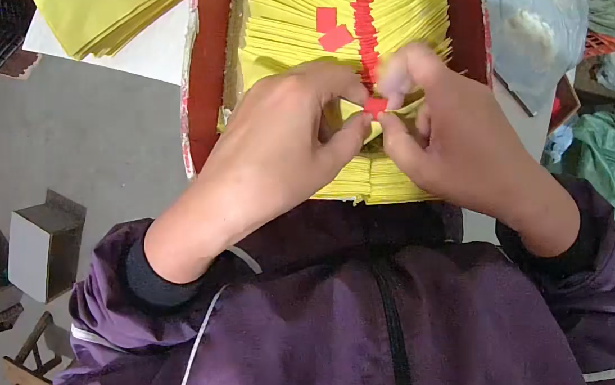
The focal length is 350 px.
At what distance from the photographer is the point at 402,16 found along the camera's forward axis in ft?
0.825

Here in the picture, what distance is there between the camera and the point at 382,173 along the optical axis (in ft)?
0.874

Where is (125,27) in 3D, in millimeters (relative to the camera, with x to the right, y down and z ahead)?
(-217, -193, 333)

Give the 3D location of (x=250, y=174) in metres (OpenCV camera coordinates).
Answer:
(-0.031, -0.010, 0.189)

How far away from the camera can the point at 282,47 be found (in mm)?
257

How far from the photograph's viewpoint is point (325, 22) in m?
0.252

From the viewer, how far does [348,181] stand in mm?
268

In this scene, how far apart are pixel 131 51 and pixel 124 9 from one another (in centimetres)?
8.3

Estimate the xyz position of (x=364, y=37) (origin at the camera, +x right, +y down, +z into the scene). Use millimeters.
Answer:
(46, -125, 257)

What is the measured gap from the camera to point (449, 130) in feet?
0.639

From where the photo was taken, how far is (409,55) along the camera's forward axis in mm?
195

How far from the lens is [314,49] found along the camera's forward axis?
0.257 metres

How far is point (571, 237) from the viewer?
203 mm
